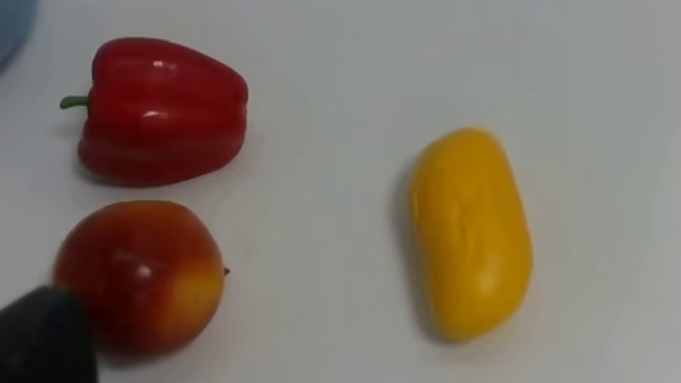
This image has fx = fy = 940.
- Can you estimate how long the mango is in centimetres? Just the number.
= 11.1
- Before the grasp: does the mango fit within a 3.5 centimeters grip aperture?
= no
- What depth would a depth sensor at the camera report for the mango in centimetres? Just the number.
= 47.1
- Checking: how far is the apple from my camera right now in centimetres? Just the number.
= 43.5
